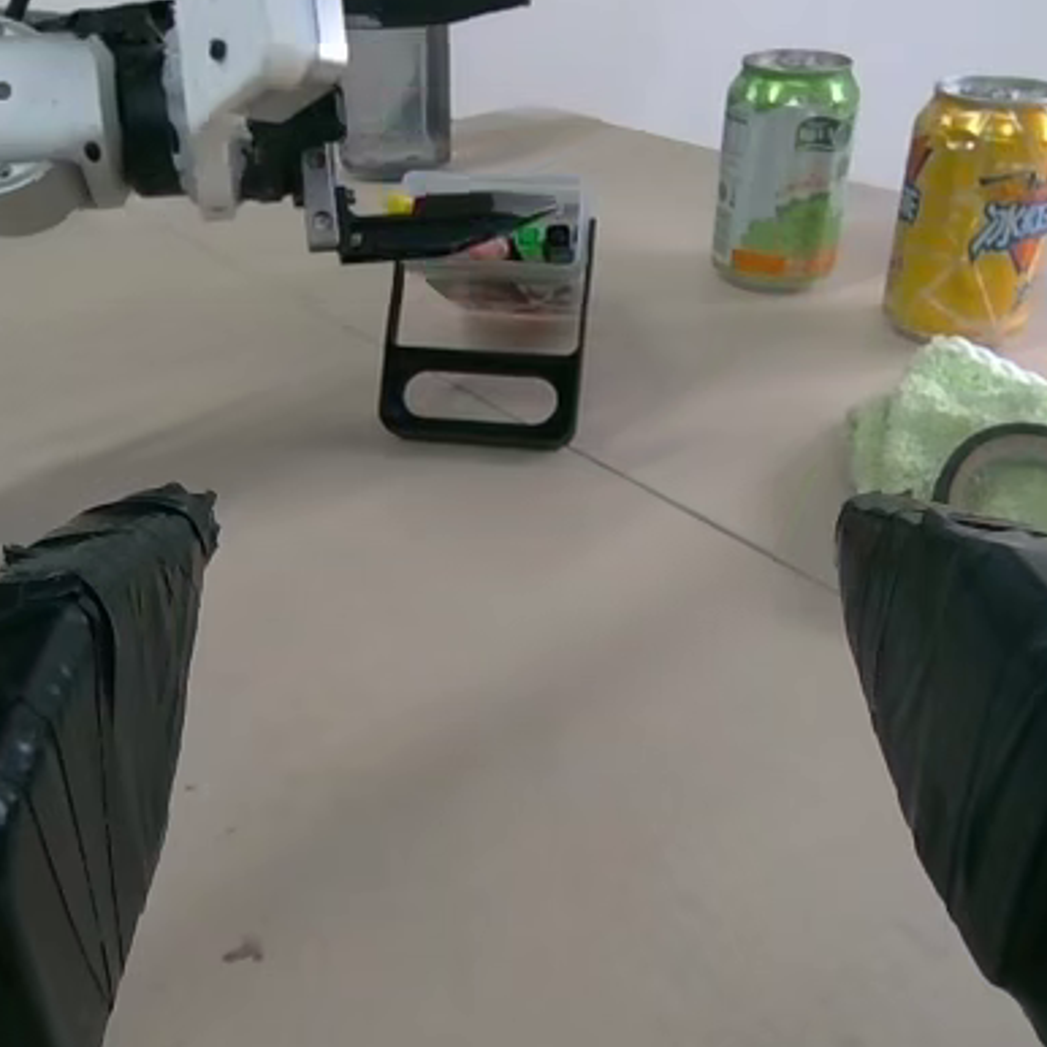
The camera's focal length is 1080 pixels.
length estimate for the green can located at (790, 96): 11.1 centimetres.
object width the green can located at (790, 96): 5.6 centimetres.
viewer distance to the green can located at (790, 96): 49.0 centimetres.
